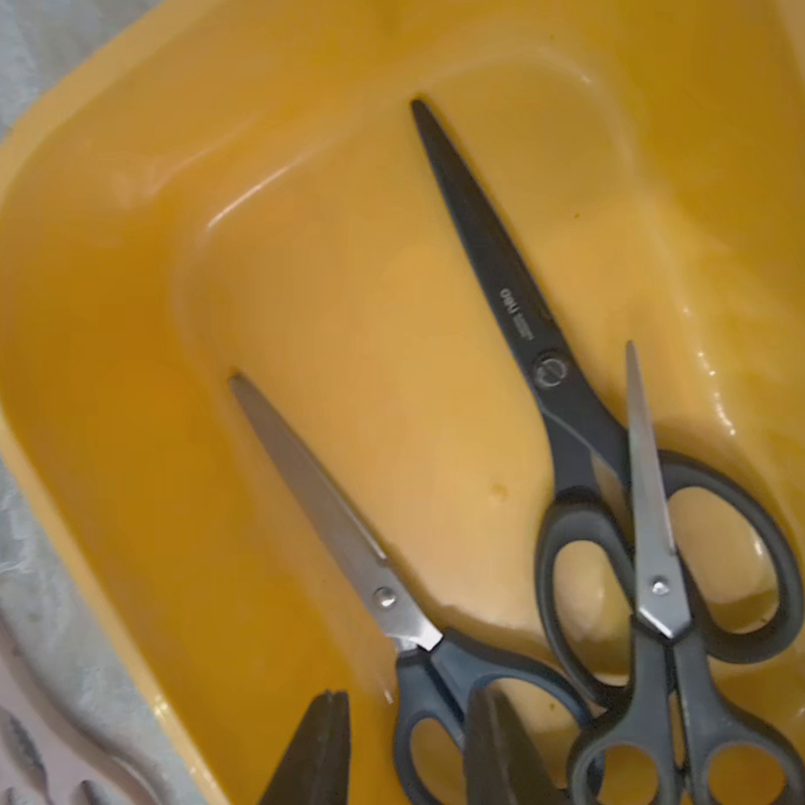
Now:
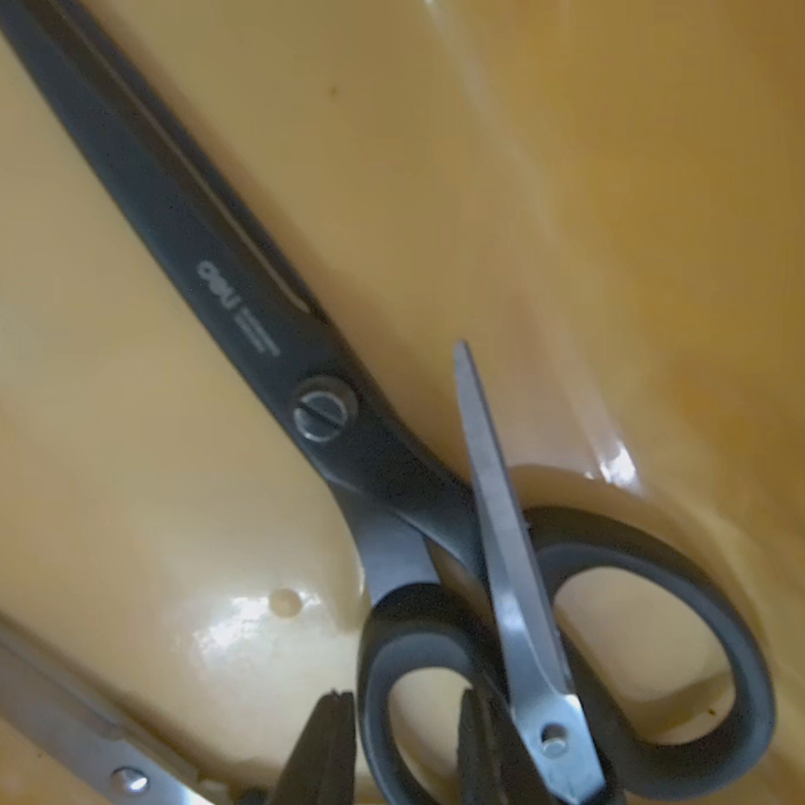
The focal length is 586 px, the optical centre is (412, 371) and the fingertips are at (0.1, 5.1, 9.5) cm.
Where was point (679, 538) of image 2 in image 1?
[745, 482]
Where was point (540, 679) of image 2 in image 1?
[655, 542]
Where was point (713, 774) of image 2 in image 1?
[762, 645]
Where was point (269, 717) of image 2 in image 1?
[473, 576]
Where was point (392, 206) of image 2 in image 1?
[602, 271]
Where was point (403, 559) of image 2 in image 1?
[586, 466]
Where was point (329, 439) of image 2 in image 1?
[553, 385]
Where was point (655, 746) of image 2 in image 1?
[726, 631]
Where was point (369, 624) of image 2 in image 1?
[551, 506]
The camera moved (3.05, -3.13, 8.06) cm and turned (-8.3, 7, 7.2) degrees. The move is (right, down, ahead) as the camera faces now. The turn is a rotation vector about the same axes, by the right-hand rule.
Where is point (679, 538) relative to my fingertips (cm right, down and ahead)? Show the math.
Match in image 1: (745, 482)
Lens distortion: small
With the camera's turn undone = (745, 482) rotated by (8.3, -7, -7.2) degrees = (658, 357)
Disparity in y = 357 - 538 = -181 px
Pixels from centre = 357 - 371 = -14 px
Depth = (focal length * move down - pixels from centre * move ahead) / disparity = (586 * (-3.13) - (-14) * 8.06) / (-181) = (-1834.18 - (-112.84)) / (-181) = -1721.34 / (-181) = 9.5 cm
Right of the camera ~ 4.3 cm
Down from the camera ~ 2.5 cm
From the fingertips = (right, down, depth) - fingertips = (4.3, 2.5, 9.5) - (0.1, 5.1, 9.5) = (4.2, -2.6, 0.0) cm
If I closed now, would that point be between the fingertips? no
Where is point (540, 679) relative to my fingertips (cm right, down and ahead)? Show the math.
Match in image 1: (655, 542)
Lens distortion: small
With the camera's turn undone = (655, 542) rotated by (8.3, -7, -7.2) degrees = (582, 423)
Disparity in y = 423 - 679 = -256 px
Pixels from centre = 423 - 371 = 52 px
Depth = (focal length * move down - pixels from centre * move ahead) / disparity = (586 * (-3.13) - 52 * 8.06) / (-256) = (-1834.18 - 419.12) / (-256) = -2253.3 / (-256) = 8.8 cm
Right of the camera ~ 1.9 cm
Down from the camera ~ 4.3 cm
From the fingertips = (right, down, depth) - fingertips = (1.9, 4.3, 8.8) - (0.1, 5.1, 9.5) = (1.8, -0.8, -0.7) cm
If I closed now, would that point be between the fingertips? maybe
